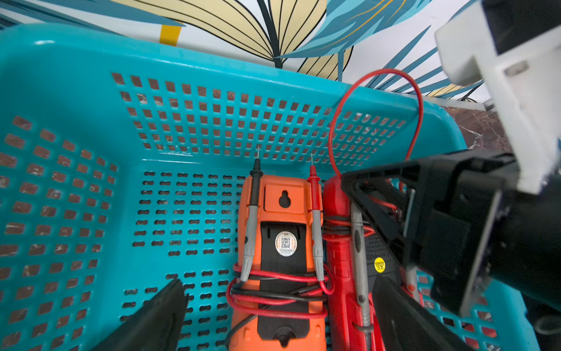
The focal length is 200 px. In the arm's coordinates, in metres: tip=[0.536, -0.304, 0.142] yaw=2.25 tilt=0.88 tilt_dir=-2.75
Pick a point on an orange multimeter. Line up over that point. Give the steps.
Orange multimeter: at (282, 212)
Spot straight below the gripper: (251, 273)
Gap right in the image ≈ 0.028 m
Gap up in the image ≈ 0.048 m
Image right, in the arm's axes = (cos(yaw), sin(yaw)) = (cos(2.25), sin(2.25)) = (-0.628, 0.778)
Image up, in the arm's axes = (-sin(yaw), cos(yaw)) = (-0.778, -0.628)
Move = gap right × image right + gap up × image up = 0.028 × (-0.628, 0.778) + 0.048 × (-0.778, -0.628) = (-0.055, -0.008) m
New position = tip + move = (0.536, -0.304) + (-0.055, -0.008) = (0.481, -0.312) m
Distance to move = √((-0.055)² + (-0.008)²) = 0.056 m
Lined up to begin with (within 0.02 m)? 0.056 ≥ 0.02, so no
